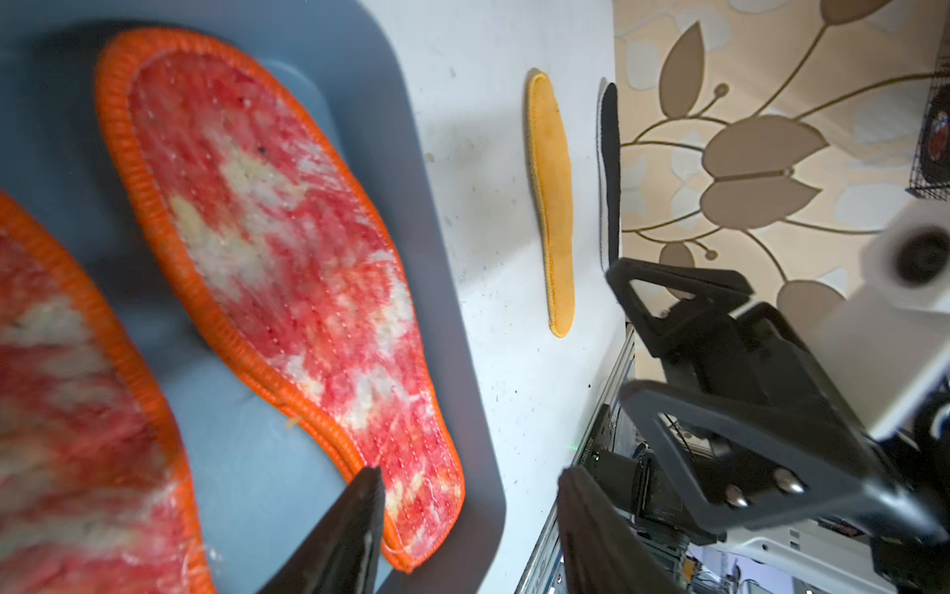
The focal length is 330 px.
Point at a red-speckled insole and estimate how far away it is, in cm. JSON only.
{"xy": [245, 192], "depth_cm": 10.3}
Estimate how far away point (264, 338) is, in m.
0.108
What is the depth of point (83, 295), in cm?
7.7
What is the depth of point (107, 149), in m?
0.092
